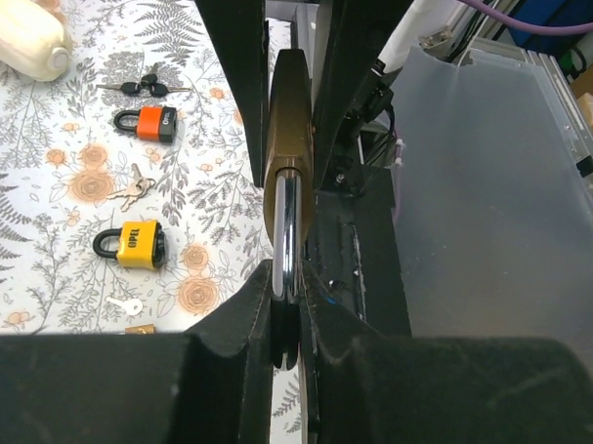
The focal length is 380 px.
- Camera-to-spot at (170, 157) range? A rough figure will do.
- 46 centimeters.
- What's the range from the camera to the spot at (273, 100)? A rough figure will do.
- 14 centimeters.
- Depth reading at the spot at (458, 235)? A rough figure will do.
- 53 centimeters.
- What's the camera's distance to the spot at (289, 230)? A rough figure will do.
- 12 centimeters.
